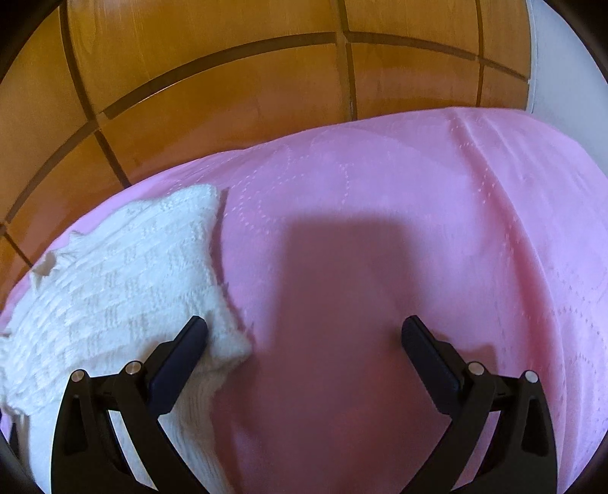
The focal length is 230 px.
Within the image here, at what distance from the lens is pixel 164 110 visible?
242mm

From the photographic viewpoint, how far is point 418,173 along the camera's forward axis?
18.0 centimetres

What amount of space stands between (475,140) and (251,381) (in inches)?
13.07

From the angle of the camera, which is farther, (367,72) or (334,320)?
(367,72)

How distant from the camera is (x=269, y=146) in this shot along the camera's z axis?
264mm

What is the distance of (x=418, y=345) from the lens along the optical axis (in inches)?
3.38

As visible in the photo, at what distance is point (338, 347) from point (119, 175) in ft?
1.318

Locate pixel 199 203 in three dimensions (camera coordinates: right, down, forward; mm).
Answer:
(-88, -45, 183)

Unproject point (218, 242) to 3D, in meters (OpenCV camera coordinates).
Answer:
(-0.062, -0.010, 0.166)

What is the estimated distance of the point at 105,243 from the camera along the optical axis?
0.631ft

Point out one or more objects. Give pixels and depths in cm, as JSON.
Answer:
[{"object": "garment", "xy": [113, 281], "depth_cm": 15.4}]

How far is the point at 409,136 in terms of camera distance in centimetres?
22.7

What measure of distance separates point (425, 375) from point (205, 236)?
0.533 ft

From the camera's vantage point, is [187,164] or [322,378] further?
[187,164]

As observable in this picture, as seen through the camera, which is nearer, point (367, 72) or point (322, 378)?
point (322, 378)

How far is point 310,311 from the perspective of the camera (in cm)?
12.2

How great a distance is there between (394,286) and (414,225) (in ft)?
0.170

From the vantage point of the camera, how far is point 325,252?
0.143 metres
